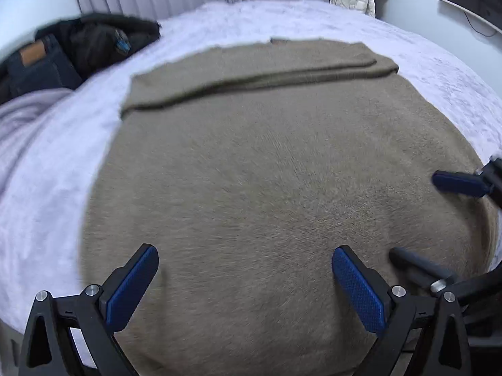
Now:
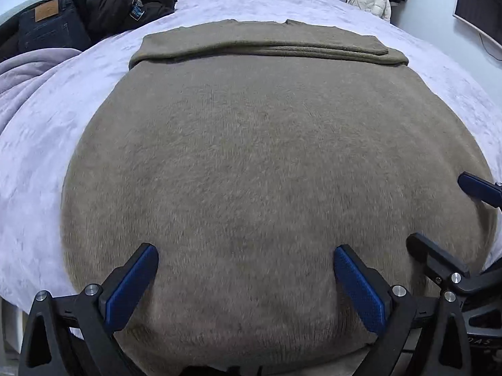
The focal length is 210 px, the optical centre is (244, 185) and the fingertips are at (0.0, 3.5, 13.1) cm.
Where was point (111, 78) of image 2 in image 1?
[106, 129]
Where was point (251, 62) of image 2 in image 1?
[240, 102]
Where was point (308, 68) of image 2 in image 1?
[297, 99]
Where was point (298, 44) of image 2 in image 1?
[284, 72]
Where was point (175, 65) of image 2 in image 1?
[165, 113]
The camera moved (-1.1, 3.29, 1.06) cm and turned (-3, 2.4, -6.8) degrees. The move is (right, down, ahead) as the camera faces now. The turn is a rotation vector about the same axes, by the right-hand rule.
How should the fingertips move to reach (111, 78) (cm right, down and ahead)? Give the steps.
In image 1: (106, 129)
Lens distortion: too large to triangulate
Estimated depth ≈ 21.5 cm
Right of the camera ≈ -18.0 cm
Down from the camera ≈ -14.5 cm
From the fingertips = (right, down, depth) - fingertips = (-18.0, -14.5, 21.5) - (0.0, 3.5, 13.1) = (-18.0, -18.0, 8.4) cm
Between the fingers? no
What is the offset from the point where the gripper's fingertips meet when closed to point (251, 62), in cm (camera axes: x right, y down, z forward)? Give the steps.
In image 1: (240, 102)
Lens distortion: too large to triangulate
Estimated depth ≈ 20.0 cm
Right of the camera ≈ 0.8 cm
Down from the camera ≈ -13.3 cm
From the fingertips = (right, down, depth) - fingertips = (0.8, -13.3, 20.0) - (0.0, 3.5, 13.1) = (0.8, -16.8, 6.9) cm
Between the fingers? no
